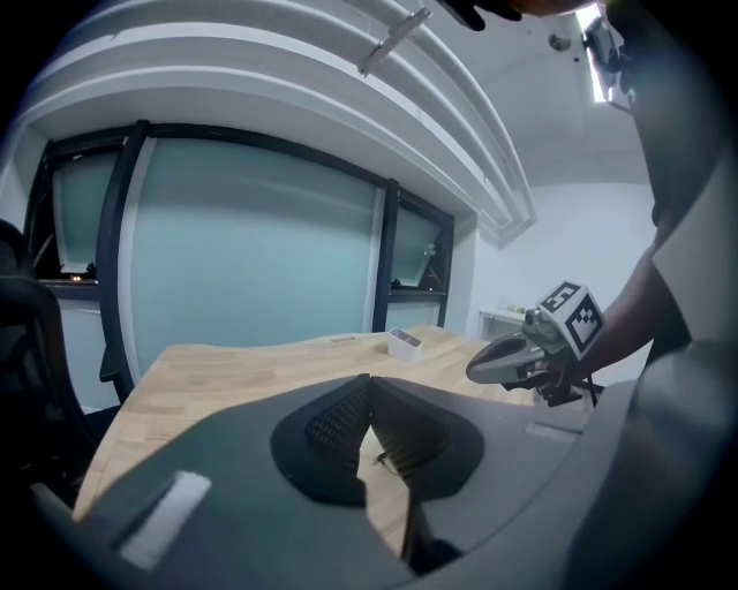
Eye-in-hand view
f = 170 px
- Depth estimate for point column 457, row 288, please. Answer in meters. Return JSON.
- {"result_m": 1.856}
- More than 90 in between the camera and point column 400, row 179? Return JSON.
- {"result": false}
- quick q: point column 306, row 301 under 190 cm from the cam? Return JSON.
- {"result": true}
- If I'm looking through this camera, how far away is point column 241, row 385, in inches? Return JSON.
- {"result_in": 13.9}
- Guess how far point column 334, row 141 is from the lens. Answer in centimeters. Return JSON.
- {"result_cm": 85.4}
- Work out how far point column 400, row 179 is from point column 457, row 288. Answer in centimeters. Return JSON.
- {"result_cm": 130.1}
